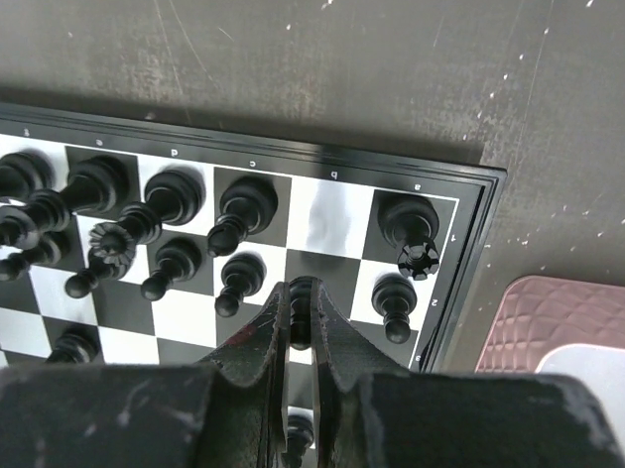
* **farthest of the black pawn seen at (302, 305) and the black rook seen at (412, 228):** The black rook.
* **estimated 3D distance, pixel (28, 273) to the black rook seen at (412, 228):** 8 inches.
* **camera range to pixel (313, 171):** 7 inches.
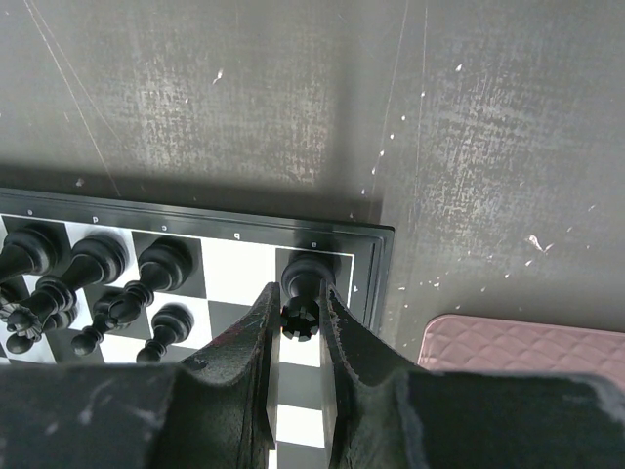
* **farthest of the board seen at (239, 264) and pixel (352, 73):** The board seen at (239, 264).
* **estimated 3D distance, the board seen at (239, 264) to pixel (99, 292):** 3 inches.
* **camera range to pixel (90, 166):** 8 inches.
